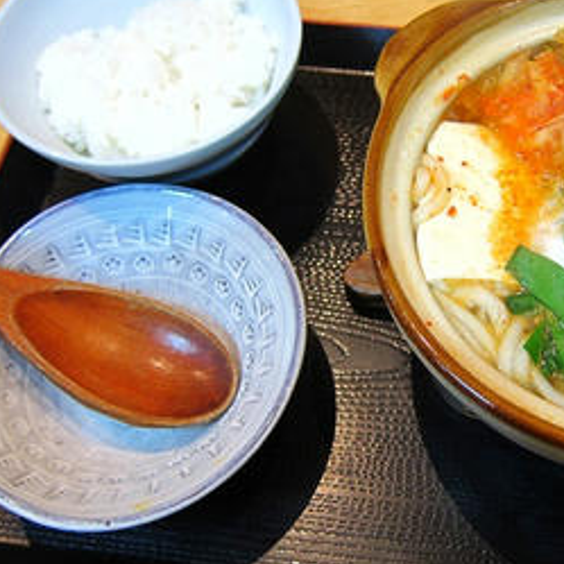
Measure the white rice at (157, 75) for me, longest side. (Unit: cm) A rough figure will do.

9 cm

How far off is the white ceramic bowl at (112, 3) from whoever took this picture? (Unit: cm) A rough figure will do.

45 cm

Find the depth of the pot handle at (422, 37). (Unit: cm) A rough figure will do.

37 cm

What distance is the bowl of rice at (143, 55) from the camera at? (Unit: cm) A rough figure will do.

42 cm

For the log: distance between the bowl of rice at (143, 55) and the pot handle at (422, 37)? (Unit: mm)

118 mm

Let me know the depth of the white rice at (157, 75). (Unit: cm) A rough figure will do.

42 cm

